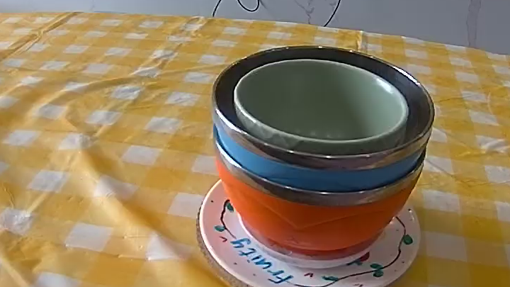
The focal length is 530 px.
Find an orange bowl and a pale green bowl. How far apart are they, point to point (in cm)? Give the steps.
Orange bowl: pixel (315, 231), depth ~ 28.4 cm
Pale green bowl: pixel (312, 106), depth ~ 32.5 cm
Offset in the image plane ~ 7.4 cm
Depth offset = 32.5 - 28.4 = 4.1 cm
Straight-line distance = sqrt(offset in the image plane**2 + depth offset**2) = sqrt(7.4**2 + 4.1**2) = 8.5 cm
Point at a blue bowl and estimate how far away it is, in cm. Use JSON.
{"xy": [295, 176], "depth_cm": 26.2}
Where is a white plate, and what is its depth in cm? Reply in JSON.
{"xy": [260, 269], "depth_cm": 32.1}
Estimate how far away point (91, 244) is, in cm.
35.2
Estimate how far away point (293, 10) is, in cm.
169.4
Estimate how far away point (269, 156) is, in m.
0.261
